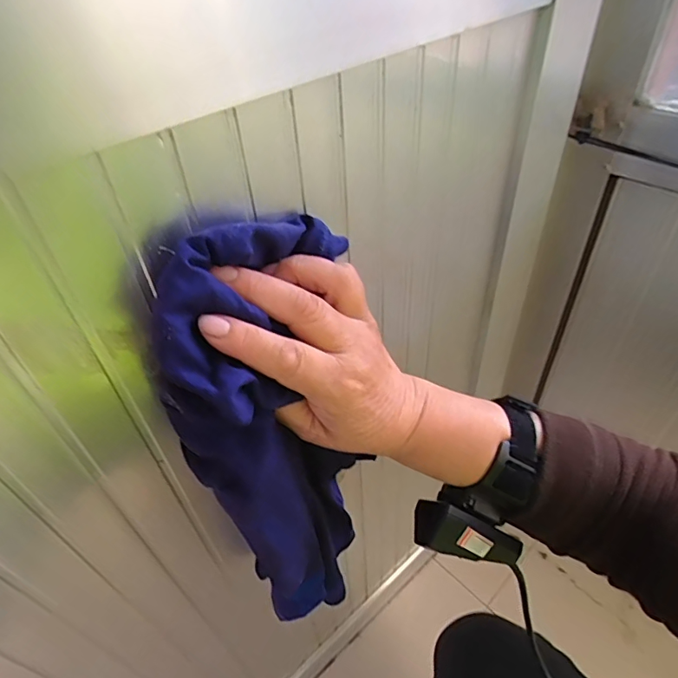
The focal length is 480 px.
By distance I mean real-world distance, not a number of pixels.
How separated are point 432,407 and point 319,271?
114 mm

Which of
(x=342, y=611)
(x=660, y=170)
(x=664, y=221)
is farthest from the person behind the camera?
(x=342, y=611)

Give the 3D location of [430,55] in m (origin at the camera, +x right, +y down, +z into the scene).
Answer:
(0.051, -0.157, 0.268)

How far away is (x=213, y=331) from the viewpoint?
0.21 metres

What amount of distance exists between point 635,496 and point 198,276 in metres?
0.28

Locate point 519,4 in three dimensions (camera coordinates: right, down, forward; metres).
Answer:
(0.141, -0.261, 0.378)

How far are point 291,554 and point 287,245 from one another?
0.609ft

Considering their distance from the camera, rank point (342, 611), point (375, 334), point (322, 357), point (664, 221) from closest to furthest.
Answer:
point (322, 357) < point (375, 334) < point (664, 221) < point (342, 611)

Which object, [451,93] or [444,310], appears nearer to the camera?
[451,93]

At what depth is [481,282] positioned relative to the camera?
453 millimetres

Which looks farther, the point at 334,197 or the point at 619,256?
the point at 619,256

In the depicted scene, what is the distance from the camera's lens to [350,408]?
0.25 metres

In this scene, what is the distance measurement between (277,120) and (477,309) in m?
0.32

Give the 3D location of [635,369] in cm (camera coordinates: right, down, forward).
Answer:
(45.0, 4.7, 73.3)

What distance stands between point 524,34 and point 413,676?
0.83 meters

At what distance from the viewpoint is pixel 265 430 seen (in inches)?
9.75

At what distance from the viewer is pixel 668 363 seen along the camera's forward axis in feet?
2.26

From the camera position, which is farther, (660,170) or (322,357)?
(660,170)

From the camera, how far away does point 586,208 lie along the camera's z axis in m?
0.56

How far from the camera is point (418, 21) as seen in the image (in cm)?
55.0

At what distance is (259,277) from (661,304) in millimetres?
600

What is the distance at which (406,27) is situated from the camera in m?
0.58

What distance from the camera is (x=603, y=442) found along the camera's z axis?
0.31 metres
